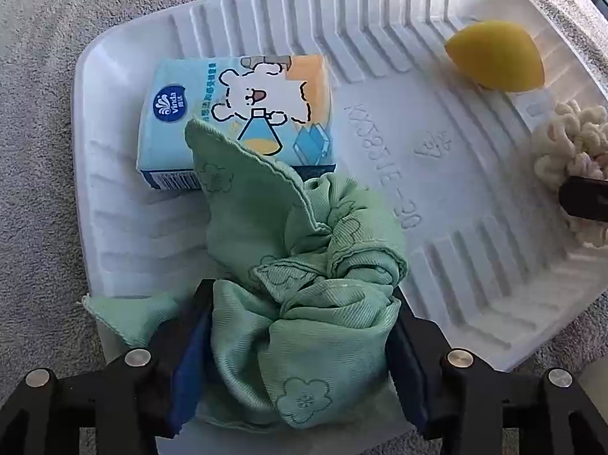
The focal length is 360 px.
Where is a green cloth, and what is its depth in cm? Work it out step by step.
Location: (314, 254)
Endpoints: (231, 274), (407, 266)
Size in pixels = √((407 - 231)² + (274 - 266)²) = 176 px
Real size ≈ 5.4 cm
Distance from the camera = focal length × real size / size in pixels = 360 × 5.4 / 176 = 11.0 cm
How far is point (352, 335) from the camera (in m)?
0.08
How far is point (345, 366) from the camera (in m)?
0.08
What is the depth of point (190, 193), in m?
0.14
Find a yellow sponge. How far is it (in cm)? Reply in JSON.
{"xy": [493, 51], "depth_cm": 14.5}
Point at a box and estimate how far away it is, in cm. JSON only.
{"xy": [272, 103], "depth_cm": 12.8}
